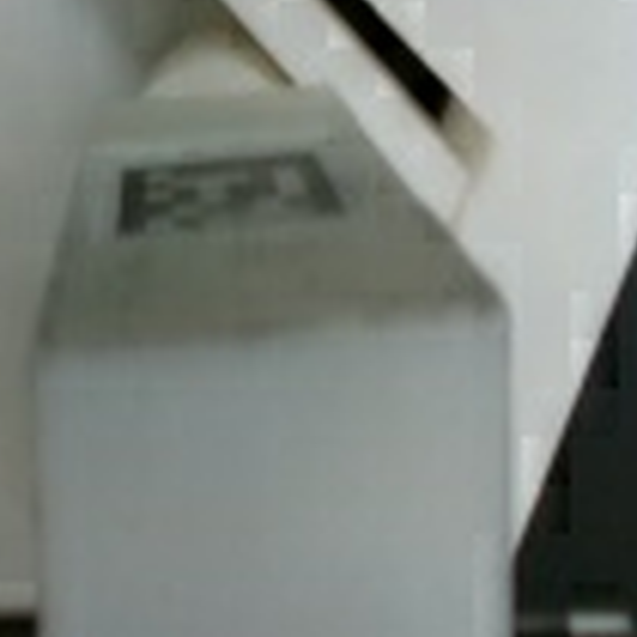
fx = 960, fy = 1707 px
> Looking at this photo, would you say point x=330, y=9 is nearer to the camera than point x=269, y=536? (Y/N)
N
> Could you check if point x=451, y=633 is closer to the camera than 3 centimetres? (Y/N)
N
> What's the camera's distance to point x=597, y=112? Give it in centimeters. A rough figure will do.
approx. 13 centimetres
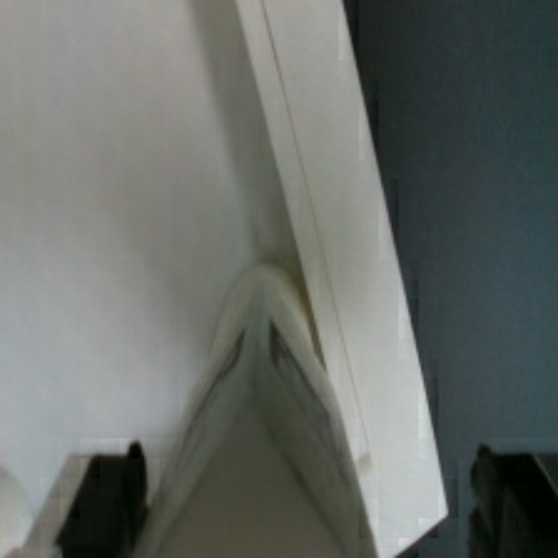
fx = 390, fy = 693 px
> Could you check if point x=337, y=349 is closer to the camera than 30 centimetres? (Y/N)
Y
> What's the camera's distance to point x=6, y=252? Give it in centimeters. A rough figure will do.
approx. 14 centimetres
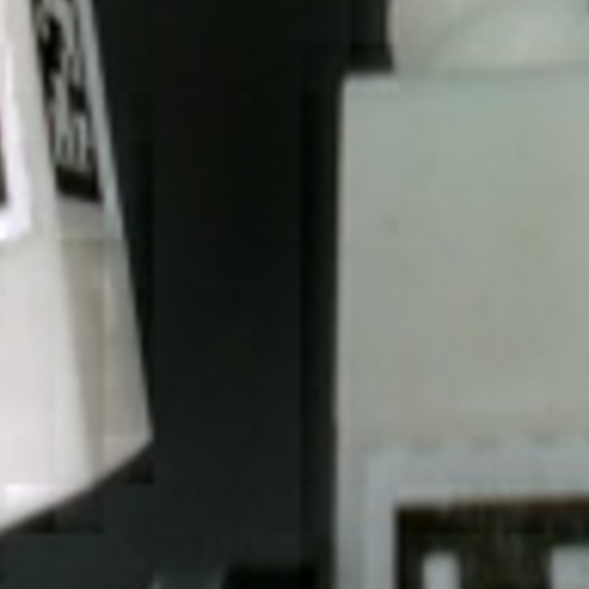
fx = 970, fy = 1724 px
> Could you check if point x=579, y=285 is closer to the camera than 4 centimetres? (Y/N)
N
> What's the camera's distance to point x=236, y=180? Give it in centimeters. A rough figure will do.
approx. 15 centimetres
